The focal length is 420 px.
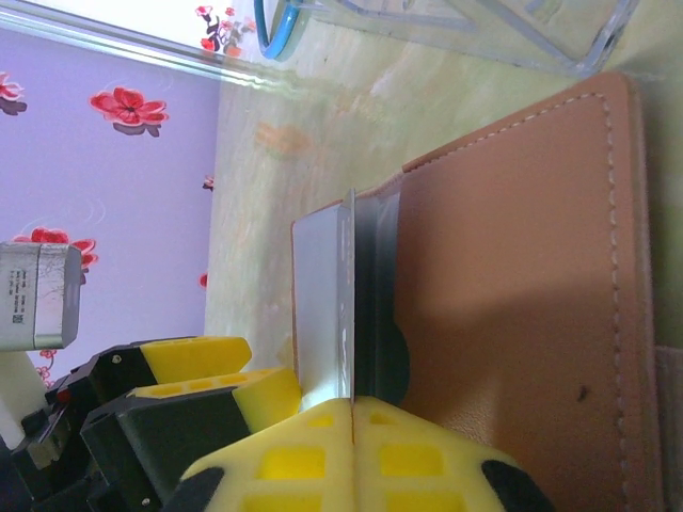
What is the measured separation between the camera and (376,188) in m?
0.14

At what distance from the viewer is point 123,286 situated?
639 millimetres

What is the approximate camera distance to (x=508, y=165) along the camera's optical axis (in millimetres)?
82

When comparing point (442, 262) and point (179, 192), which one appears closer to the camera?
point (442, 262)

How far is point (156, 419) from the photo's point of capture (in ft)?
0.43

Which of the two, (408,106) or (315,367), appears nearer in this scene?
(408,106)

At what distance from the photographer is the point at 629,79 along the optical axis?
0.06 meters

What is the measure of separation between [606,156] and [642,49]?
1.8 cm

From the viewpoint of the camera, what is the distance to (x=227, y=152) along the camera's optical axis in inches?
21.23

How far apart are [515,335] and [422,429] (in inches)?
0.96

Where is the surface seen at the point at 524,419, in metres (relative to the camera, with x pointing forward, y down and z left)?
(0.074, 0.029, -0.032)

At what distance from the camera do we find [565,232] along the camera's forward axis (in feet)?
0.23

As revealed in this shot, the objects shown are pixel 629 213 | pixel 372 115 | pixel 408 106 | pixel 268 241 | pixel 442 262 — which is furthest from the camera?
pixel 268 241

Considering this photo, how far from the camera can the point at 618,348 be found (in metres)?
0.06

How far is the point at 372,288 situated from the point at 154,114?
2.433ft

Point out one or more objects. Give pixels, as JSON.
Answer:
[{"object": "thin credit card", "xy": [350, 299]}]

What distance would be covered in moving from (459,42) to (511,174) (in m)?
0.05

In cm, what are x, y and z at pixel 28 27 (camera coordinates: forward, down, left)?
(66.1, -36.8, 50.7)
